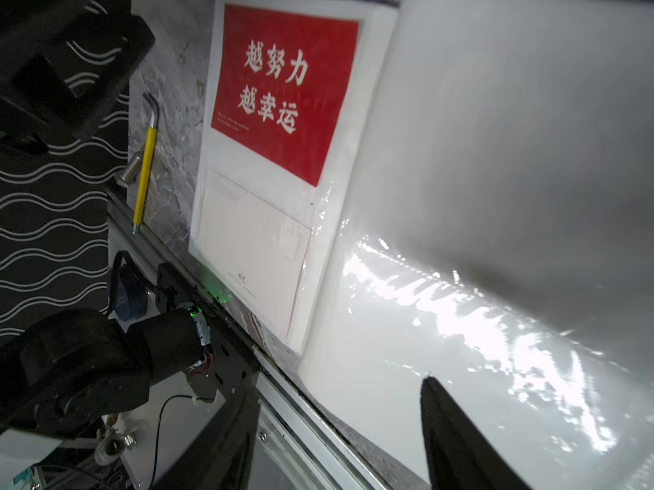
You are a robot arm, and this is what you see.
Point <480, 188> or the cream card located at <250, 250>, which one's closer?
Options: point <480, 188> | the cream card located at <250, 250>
point <480, 188>
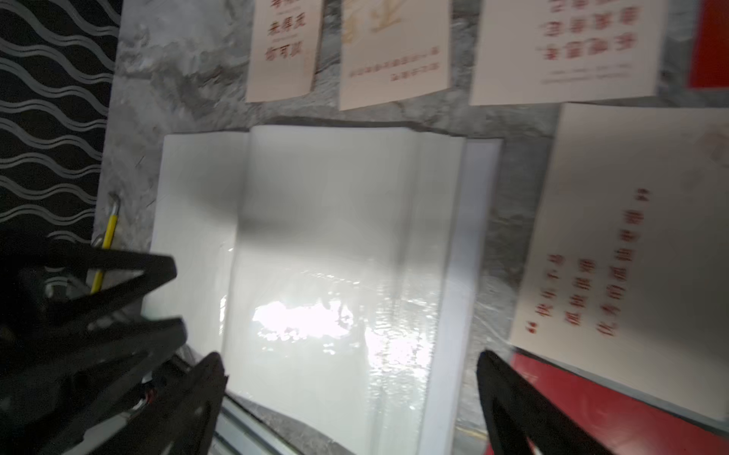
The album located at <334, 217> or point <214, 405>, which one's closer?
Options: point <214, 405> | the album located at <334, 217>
point <214, 405>
